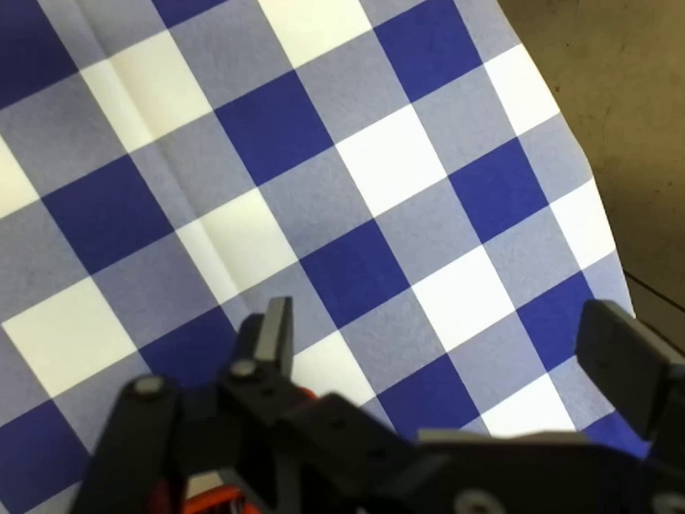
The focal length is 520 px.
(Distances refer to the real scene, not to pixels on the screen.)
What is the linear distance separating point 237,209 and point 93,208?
0.066 metres

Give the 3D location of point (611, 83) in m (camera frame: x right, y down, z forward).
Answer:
(0.622, -0.402, 1.222)

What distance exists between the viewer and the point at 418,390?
27.8 centimetres

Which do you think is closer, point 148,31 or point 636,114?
point 148,31

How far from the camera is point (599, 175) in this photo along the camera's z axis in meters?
1.228

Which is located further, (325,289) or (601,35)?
(601,35)

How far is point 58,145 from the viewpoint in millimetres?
238

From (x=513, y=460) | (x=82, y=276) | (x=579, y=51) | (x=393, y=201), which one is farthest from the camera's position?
(x=579, y=51)

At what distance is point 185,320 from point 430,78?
17.4cm

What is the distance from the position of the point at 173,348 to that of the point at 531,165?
0.684 feet

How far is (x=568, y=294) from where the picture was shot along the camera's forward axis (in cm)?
29.3

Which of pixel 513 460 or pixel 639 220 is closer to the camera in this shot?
pixel 513 460

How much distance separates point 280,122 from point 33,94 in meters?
0.112

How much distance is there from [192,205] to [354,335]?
0.340 feet

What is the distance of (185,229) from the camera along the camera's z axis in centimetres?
25.0

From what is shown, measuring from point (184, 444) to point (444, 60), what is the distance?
0.771 ft

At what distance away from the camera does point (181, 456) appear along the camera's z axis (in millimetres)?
101

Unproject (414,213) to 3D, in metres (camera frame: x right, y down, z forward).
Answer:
(0.038, -0.023, 0.273)

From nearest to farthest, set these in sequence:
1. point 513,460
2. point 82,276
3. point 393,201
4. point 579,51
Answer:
point 513,460, point 82,276, point 393,201, point 579,51

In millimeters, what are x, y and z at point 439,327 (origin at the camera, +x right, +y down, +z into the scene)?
(52, 37, 278)

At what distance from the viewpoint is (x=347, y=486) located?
8.2cm

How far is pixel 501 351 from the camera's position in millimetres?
286

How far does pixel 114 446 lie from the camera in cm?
8.9
